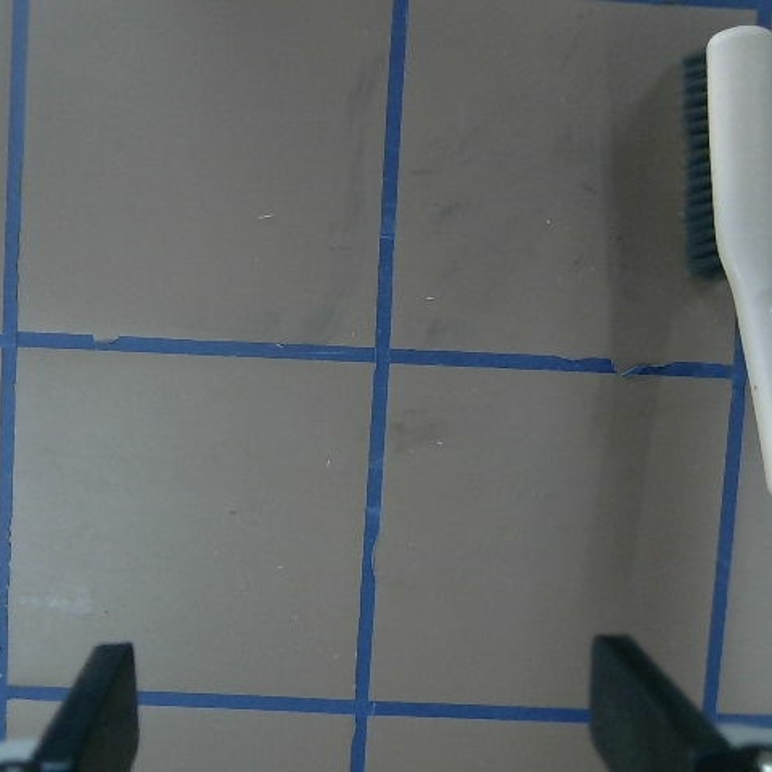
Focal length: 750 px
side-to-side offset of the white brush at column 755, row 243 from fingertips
Right: 24.9 cm
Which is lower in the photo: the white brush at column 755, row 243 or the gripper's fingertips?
The gripper's fingertips
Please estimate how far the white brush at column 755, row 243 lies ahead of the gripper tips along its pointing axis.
29.1 cm
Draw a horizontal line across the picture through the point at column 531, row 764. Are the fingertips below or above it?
Above
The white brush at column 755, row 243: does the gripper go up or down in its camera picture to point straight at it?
Up
